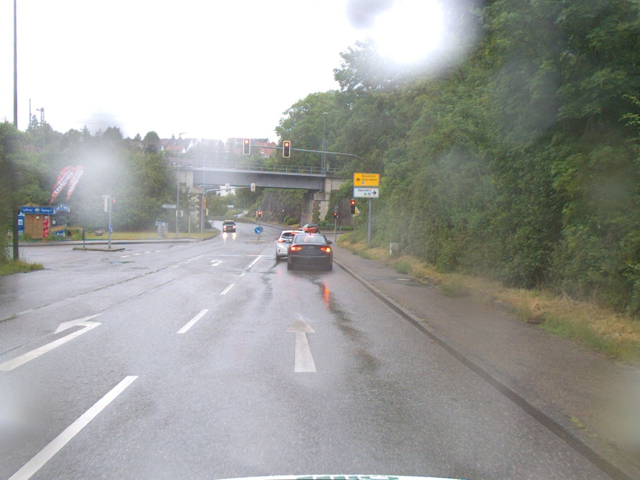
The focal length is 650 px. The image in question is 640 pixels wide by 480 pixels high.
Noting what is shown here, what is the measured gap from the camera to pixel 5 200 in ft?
73.8

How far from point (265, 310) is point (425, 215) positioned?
14.2 m

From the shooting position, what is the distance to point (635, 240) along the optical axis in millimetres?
10094

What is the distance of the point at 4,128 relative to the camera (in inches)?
867

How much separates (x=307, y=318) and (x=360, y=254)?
25077 mm

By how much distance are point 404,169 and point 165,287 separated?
1791cm

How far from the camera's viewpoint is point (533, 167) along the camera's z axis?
14330 millimetres

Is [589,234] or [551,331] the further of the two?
[589,234]

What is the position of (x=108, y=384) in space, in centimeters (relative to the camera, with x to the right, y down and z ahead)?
(-214, 139, 650)

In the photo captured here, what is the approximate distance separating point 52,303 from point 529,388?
10354mm

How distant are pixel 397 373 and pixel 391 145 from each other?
3945 centimetres

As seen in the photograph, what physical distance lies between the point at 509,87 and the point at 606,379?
29.5 feet

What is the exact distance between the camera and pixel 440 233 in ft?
77.6

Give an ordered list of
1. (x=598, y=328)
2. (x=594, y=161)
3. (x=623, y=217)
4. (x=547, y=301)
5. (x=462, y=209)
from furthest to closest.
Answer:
(x=462, y=209) > (x=547, y=301) > (x=594, y=161) > (x=623, y=217) > (x=598, y=328)

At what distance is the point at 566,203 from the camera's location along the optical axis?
13397 millimetres

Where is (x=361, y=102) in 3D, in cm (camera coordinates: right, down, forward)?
(328, -1047, 5144)

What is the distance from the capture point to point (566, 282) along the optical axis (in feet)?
44.1

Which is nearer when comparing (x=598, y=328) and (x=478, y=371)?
(x=478, y=371)

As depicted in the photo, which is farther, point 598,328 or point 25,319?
point 25,319

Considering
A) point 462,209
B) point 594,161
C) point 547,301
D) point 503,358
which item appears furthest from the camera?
point 462,209

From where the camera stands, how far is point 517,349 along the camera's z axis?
8.52 metres

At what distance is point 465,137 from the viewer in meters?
20.4

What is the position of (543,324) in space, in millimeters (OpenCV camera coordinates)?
(3944, 1422, 11453)
